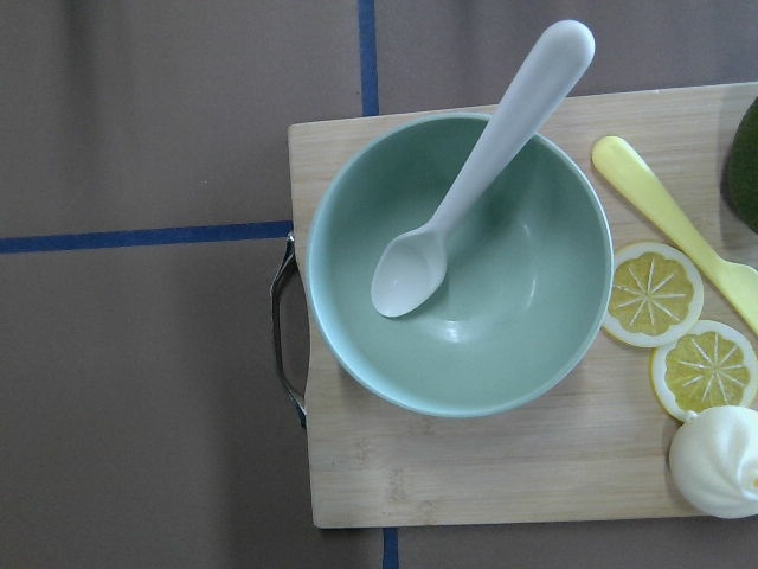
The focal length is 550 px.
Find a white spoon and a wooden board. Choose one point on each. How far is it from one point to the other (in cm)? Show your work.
White spoon: pixel (485, 154), depth ≈ 24.1 cm
Wooden board: pixel (474, 475), depth ≈ 31.9 cm
Offset in the image plane ≈ 16.9 cm
Depth offset = 31.9 − 24.1 = 7.8 cm
Distance = √(offset in the image plane² + depth offset²) = √(16.9² + 7.8²) = 18.6 cm
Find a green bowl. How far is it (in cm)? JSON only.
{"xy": [521, 296], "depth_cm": 28.5}
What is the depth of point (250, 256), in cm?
34.2
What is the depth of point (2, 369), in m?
0.356
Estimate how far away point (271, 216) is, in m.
0.341
